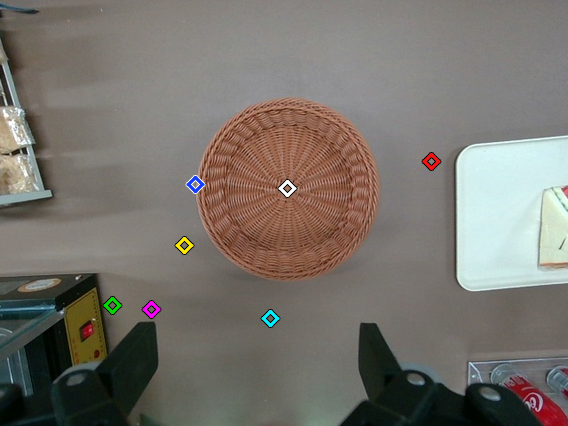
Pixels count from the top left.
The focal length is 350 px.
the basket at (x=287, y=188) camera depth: 59.5 centimeters
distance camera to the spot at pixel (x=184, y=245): 62.7 centimeters
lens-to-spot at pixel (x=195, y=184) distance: 60.7 centimeters
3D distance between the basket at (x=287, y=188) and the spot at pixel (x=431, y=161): 25.5 centimeters
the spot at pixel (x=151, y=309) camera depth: 65.1 centimeters
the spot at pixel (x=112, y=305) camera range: 65.1 centimeters
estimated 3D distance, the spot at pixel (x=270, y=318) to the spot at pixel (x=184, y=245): 21.0 centimeters
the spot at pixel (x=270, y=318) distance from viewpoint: 65.0 centimeters
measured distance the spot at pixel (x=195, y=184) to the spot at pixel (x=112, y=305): 28.7 centimeters
